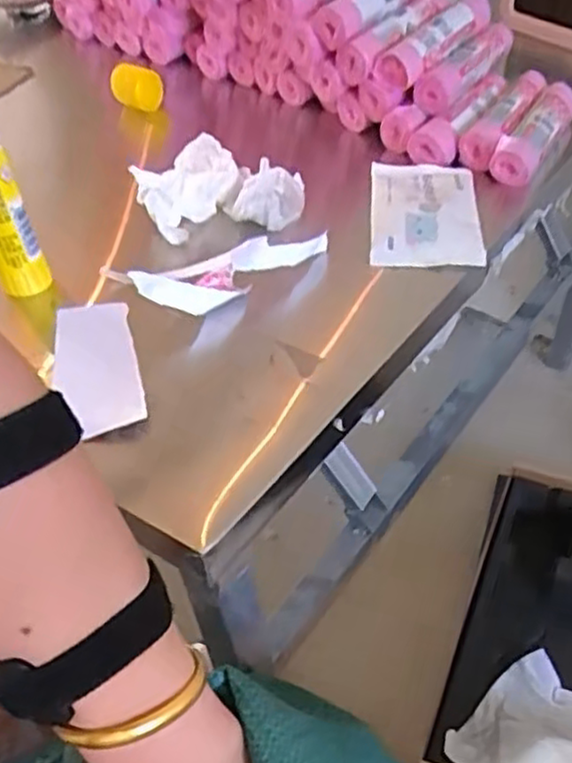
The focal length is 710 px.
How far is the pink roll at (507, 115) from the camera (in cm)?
55.8
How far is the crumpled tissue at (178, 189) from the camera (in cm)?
48.1
